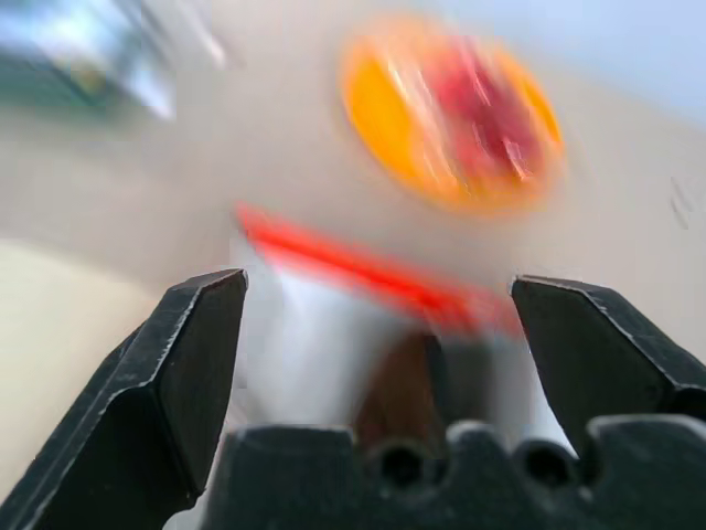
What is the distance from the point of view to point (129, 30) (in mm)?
313

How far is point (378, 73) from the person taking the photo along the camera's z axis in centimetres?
35.9

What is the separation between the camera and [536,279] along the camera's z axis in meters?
0.09

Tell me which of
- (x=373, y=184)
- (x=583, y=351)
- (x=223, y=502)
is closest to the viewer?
(x=223, y=502)

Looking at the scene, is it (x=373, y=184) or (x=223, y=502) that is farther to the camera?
(x=373, y=184)

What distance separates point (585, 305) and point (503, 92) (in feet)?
1.21

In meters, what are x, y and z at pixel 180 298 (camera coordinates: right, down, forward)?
(-0.028, 0.006, 0.072)

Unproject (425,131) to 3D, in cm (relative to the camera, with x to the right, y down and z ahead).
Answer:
(6.1, -10.5, 34.1)

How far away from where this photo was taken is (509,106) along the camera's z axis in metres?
0.38

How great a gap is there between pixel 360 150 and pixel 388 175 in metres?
0.03

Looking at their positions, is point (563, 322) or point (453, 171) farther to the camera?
point (453, 171)

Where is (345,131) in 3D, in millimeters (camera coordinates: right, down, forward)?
(-2, -100, 325)

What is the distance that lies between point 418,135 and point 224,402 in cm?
29.7

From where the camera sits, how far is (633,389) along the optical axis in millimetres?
63

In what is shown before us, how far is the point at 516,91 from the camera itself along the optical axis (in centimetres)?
39.7

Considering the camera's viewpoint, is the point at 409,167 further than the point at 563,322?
Yes

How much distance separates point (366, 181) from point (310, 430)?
269mm

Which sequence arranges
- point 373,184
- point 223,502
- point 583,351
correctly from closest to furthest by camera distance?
point 223,502 → point 583,351 → point 373,184

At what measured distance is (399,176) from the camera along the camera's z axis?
31.8 centimetres

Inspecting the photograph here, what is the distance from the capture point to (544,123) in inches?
15.33

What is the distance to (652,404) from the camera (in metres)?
0.06

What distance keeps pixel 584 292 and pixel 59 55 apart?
33.9cm

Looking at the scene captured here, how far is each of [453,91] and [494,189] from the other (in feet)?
0.33
